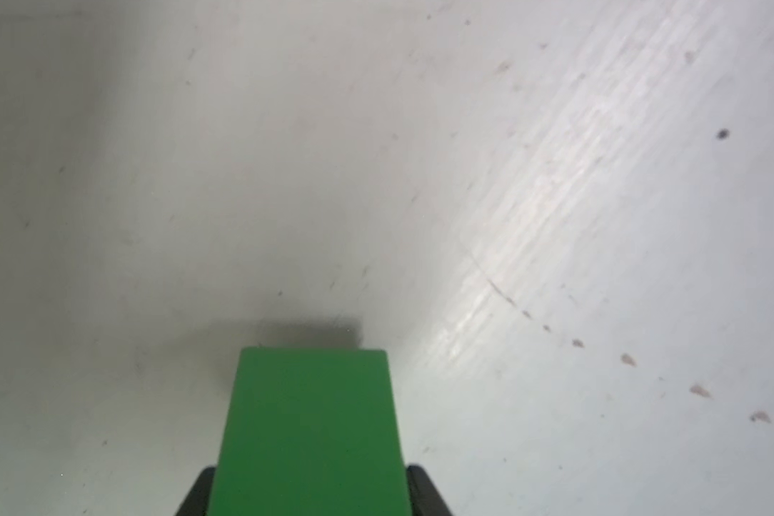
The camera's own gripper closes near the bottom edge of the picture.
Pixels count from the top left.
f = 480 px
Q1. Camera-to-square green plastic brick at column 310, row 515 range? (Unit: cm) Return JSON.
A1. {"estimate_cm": 7.4}

